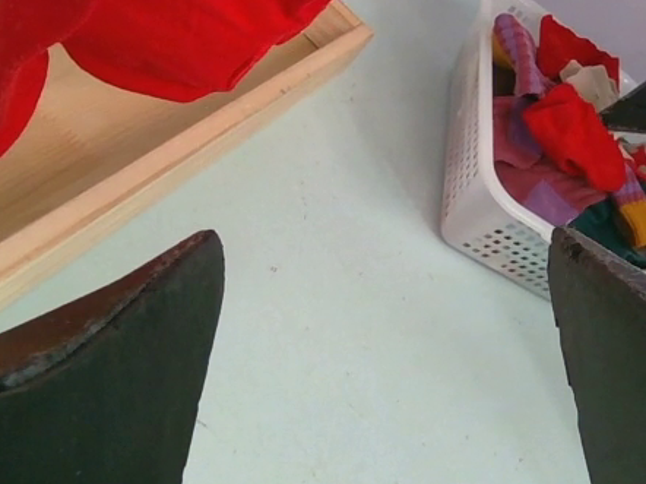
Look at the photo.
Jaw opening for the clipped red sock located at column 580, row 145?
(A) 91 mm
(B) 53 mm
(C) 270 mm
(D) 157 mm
B
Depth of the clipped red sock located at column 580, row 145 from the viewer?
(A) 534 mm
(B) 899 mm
A
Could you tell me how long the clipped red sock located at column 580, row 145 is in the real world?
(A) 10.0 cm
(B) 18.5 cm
A
